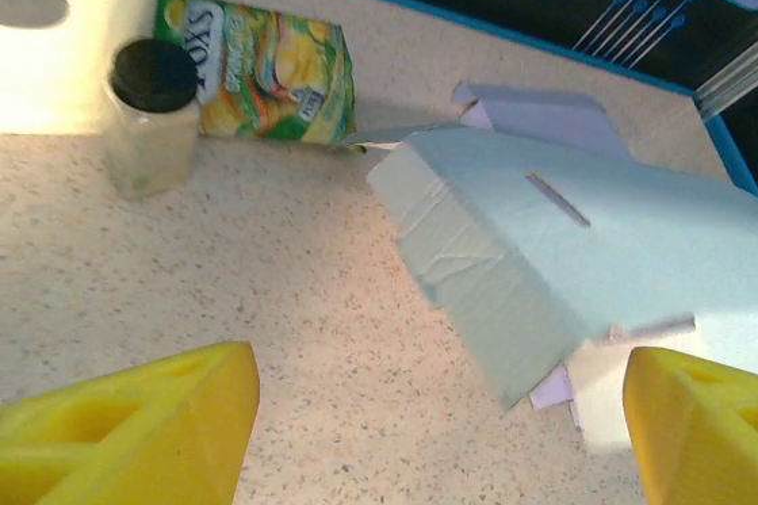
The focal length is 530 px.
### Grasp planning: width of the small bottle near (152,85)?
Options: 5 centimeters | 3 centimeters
5 centimeters

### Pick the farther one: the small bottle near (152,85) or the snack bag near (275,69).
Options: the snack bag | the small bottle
the snack bag

